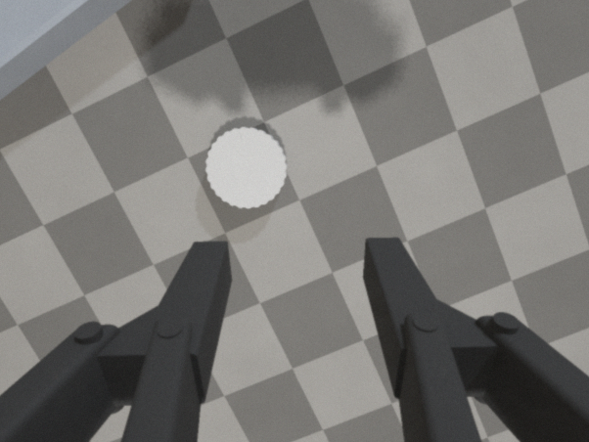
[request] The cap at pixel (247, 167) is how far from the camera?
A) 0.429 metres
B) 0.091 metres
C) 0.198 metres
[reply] C
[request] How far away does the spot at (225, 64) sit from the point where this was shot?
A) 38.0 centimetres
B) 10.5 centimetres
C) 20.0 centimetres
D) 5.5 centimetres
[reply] C
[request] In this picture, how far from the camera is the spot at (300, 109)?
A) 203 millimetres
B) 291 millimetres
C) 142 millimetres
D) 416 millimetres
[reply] A
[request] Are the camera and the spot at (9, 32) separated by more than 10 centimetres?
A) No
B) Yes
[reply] B
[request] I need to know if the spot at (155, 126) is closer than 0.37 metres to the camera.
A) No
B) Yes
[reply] B
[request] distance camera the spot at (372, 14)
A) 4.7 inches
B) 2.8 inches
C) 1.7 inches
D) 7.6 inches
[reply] D
